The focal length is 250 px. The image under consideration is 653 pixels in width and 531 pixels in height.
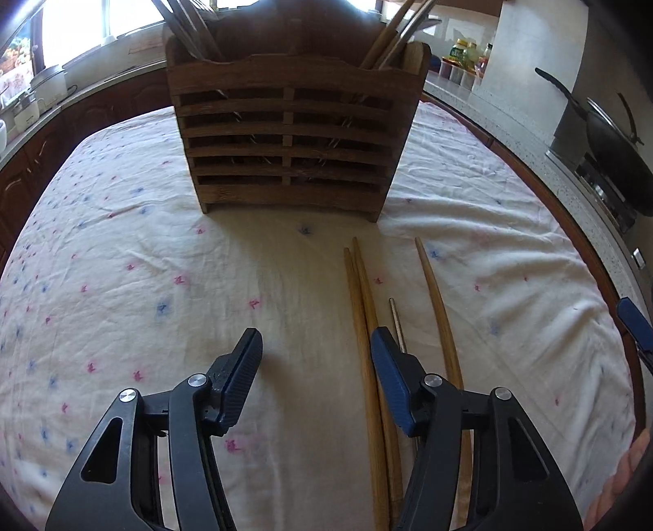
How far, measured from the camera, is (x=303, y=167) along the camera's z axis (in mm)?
154

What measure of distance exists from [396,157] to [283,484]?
7.63 inches

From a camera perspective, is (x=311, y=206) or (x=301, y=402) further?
(x=311, y=206)

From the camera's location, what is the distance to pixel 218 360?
3.61 inches

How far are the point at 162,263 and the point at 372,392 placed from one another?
0.494 feet

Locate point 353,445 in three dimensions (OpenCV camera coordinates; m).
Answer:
(0.019, 0.085, 0.098)

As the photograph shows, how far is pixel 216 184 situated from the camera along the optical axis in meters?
0.162

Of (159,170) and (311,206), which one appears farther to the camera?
(159,170)

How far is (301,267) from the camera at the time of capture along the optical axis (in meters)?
0.157

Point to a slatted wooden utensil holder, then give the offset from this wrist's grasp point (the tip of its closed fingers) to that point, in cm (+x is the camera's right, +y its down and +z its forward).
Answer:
(290, 135), offset (-1.4, -11.3, 0.4)

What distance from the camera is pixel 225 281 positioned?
0.146m

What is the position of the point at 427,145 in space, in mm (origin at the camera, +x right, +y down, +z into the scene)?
(158, -170, 296)

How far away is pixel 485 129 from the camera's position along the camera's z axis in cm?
36.4

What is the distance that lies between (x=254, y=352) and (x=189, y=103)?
14.2cm

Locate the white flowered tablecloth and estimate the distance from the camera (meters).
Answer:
[122,286], 0.133 meters

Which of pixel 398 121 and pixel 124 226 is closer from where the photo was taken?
pixel 398 121

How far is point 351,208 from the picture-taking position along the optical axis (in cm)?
18.2

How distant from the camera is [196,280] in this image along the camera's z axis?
143 mm

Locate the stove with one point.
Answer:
[598,182]

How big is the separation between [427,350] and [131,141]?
1.376 ft
